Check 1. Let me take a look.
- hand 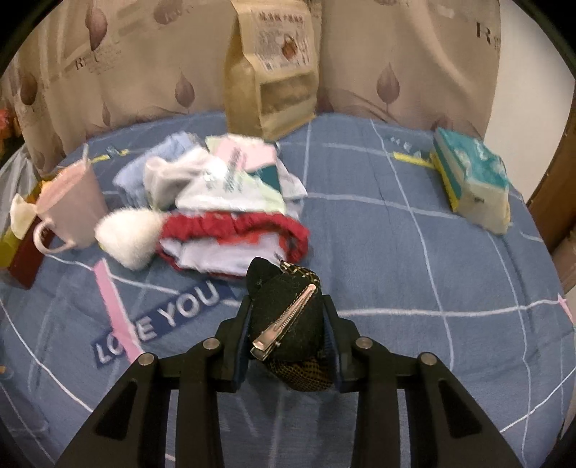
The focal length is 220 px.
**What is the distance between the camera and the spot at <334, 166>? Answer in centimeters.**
The depth is 26.5 centimeters.

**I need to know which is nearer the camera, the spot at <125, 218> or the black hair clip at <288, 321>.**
Pretty sure it's the black hair clip at <288, 321>.

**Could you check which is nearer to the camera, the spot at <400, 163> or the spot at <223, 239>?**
The spot at <223, 239>, it seems.

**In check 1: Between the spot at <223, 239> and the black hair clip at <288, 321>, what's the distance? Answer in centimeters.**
Just about 9.1 centimeters.

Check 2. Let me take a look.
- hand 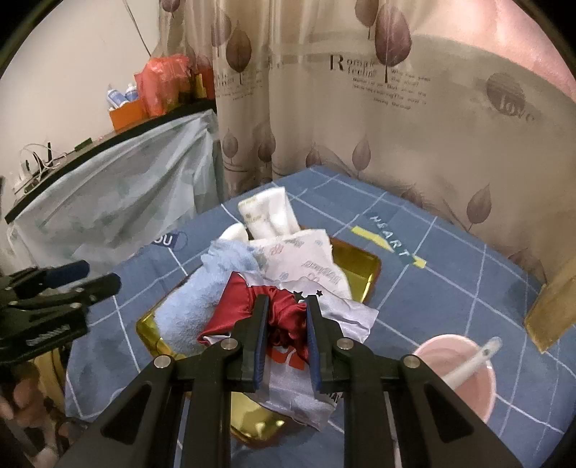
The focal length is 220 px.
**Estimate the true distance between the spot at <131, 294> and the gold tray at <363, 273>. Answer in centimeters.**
Around 33.9 centimeters.

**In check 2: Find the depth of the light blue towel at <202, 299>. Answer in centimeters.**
About 16.7 centimeters from the camera.

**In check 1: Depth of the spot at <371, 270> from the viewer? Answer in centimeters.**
The depth is 17.5 centimeters.

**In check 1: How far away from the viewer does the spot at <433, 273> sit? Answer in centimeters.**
Maybe 17.5 centimeters.

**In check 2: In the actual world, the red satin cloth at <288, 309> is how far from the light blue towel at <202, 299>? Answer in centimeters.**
Roughly 9.2 centimeters.

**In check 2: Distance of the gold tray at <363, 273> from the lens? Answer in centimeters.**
Its depth is about 27.3 centimeters.

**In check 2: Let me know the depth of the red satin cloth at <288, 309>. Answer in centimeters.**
Somewhere near 10.8 centimeters.

